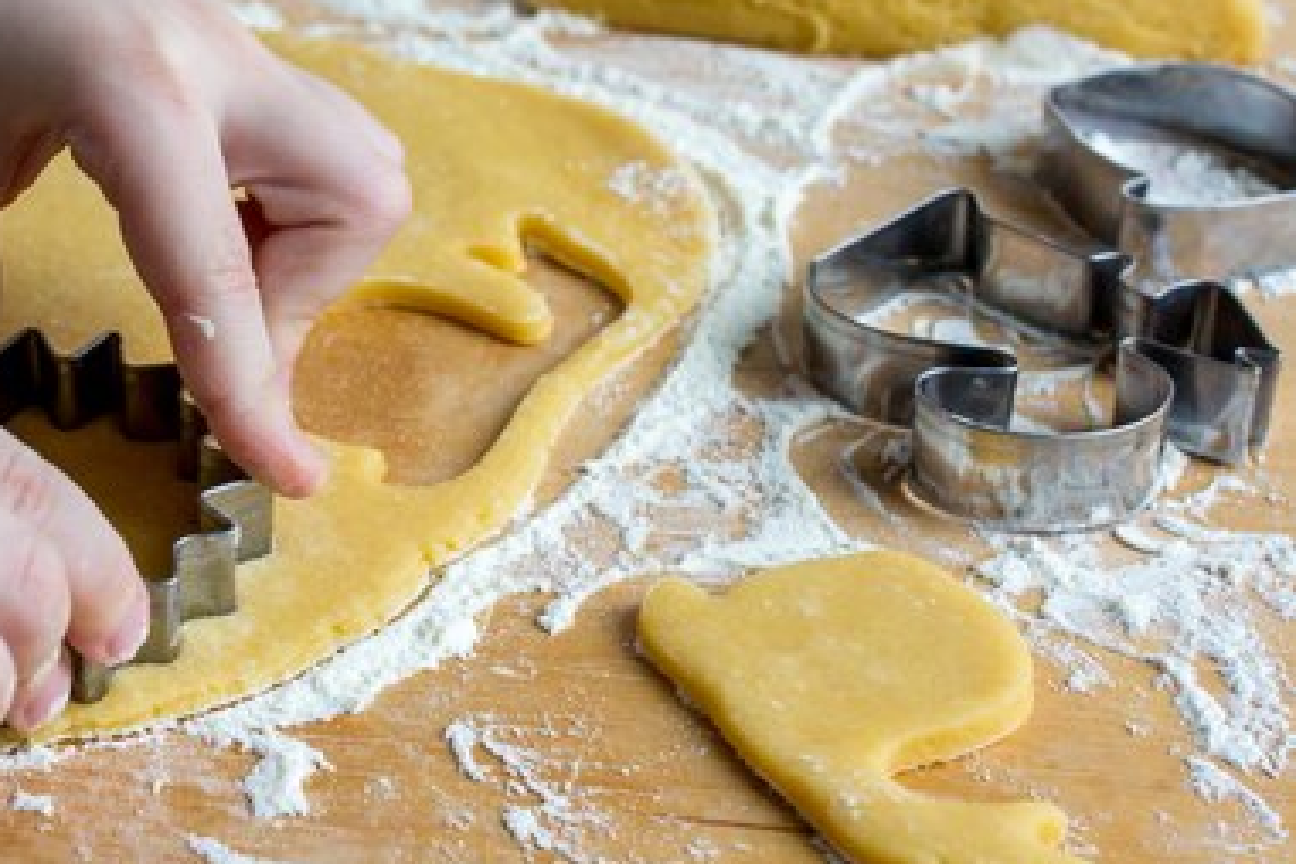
Input: how far away is the mitten-shaped dough cutout @ (872, 716) from the metal cookie cutter @ (974, 382)
Output: Roughly 86 mm.
Input: Is the separation between the mitten-shaped dough cutout @ (872, 716) and the camera under 780 mm? (yes/no)
Output: Yes.
Input: How far away from the viewer does the metal cookie cutter @ (974, 382) sit?
Output: Roughly 632 mm.
Input: Camera distance of the spot at (923, 362)?
Output: Roughly 638 mm.
Input: Guess how far the spot at (1226, 117) is from the lens.
Output: Roughly 730 mm.
